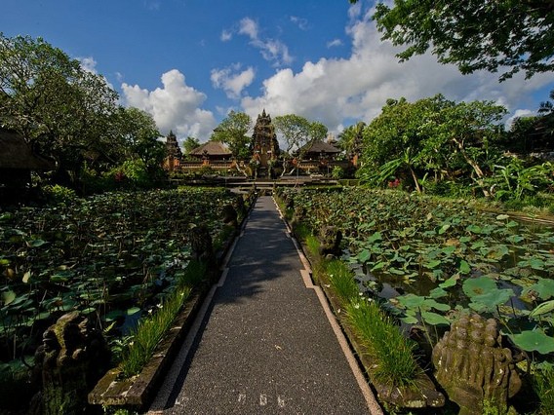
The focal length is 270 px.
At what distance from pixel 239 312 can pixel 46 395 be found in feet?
7.46

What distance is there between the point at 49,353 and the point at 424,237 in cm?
778

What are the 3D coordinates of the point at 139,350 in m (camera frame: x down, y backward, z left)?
(1.40, -2.56, 1.35)

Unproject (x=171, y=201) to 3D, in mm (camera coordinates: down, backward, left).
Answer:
(-301, -12044, 4890)

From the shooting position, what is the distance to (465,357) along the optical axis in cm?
207

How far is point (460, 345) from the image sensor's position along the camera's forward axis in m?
2.08

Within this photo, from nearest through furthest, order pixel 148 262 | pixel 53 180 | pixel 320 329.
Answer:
pixel 320 329 → pixel 148 262 → pixel 53 180

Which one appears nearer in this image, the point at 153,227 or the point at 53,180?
the point at 153,227

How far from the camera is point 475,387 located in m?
2.03

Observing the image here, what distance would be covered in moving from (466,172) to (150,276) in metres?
19.0

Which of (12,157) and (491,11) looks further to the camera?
(12,157)

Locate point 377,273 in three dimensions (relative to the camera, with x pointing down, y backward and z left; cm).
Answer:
(133, -549, -202)

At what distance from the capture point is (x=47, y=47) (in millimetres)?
13681

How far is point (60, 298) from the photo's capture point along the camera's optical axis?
10.1 ft

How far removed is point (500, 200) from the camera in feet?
43.1

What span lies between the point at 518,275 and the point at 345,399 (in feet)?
13.4

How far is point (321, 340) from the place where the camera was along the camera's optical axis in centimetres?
322

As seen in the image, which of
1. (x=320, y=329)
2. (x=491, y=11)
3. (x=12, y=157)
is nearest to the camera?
(x=320, y=329)

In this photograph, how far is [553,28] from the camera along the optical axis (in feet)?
35.3

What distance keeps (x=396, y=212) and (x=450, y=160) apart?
959 centimetres

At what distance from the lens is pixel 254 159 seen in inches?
1535

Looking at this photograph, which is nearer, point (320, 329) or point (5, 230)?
point (320, 329)

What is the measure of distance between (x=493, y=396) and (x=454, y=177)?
1821 cm
